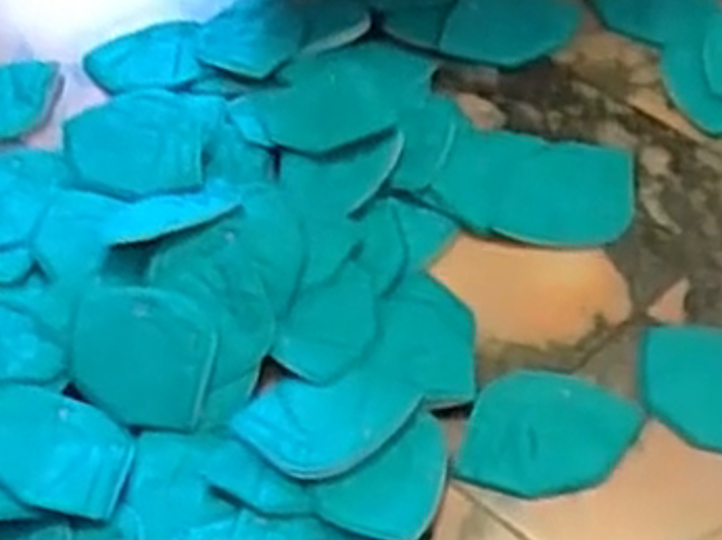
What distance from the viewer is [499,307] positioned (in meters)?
1.133

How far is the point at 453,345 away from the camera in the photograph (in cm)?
110.4

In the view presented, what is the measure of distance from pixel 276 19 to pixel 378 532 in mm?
583

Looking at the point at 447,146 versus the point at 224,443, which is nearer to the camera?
the point at 224,443

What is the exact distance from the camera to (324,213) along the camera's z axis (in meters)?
1.185

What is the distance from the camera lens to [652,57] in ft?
4.325

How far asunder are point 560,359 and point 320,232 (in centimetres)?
22.0

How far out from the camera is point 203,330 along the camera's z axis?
1105 millimetres

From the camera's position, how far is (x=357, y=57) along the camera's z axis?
4.368 feet

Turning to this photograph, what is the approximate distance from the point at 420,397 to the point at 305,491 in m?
0.113

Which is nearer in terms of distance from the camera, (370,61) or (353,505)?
(353,505)

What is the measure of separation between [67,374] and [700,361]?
47.9 centimetres

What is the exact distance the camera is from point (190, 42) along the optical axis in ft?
4.563

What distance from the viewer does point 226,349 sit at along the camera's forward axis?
1100mm

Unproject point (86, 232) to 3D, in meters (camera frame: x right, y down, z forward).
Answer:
(-0.222, -0.030, 1.193)

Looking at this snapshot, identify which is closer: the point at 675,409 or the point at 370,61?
the point at 675,409

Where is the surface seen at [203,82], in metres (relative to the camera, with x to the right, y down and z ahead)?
(-0.143, -0.171, 1.339)

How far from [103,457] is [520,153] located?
1.440 ft

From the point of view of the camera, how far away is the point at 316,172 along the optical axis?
1234mm

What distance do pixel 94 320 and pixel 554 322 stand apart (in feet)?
1.169

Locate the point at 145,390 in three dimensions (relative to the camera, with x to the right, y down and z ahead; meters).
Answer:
(-0.162, 0.091, 1.090)
